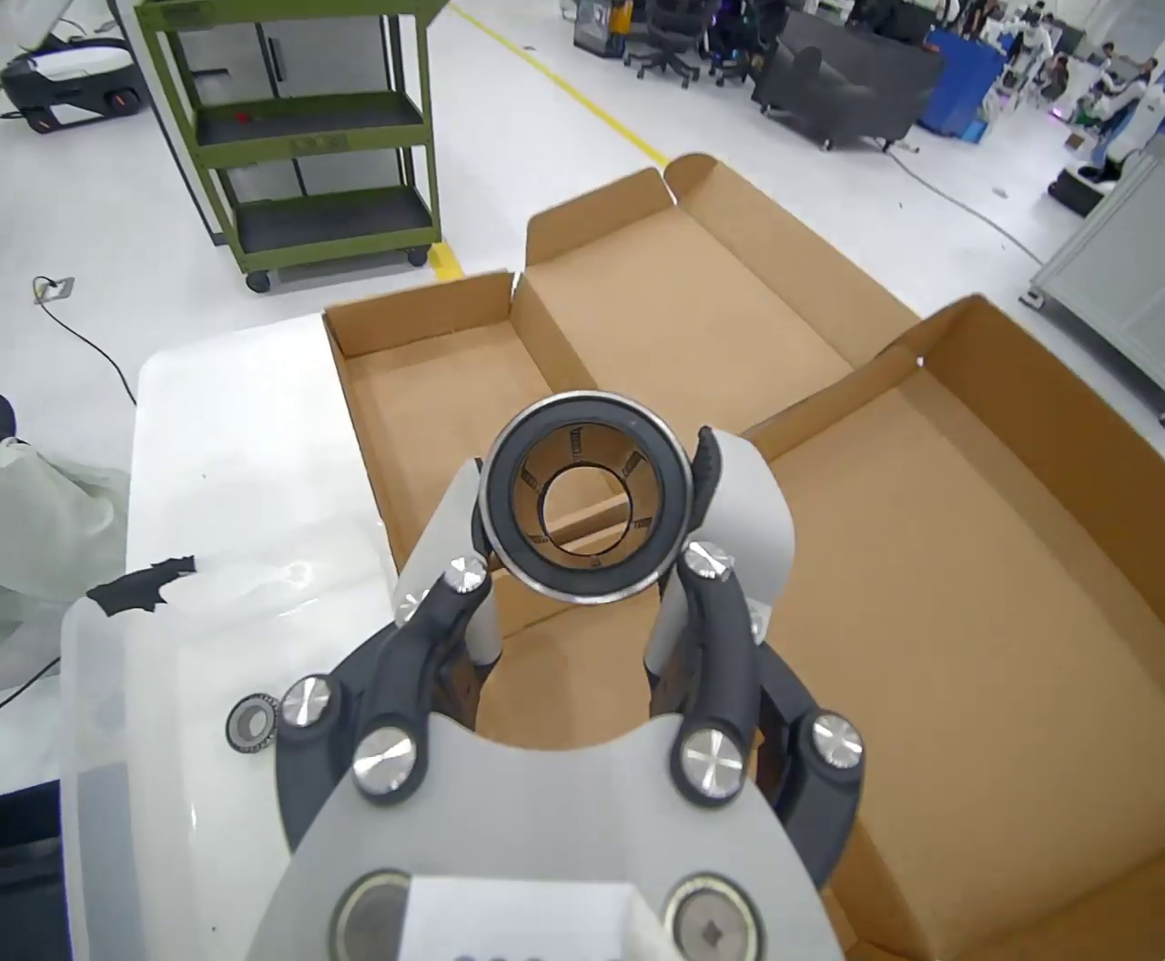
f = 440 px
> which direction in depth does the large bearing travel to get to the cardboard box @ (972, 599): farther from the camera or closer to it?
farther
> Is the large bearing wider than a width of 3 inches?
Nope
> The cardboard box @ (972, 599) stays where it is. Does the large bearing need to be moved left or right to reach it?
right
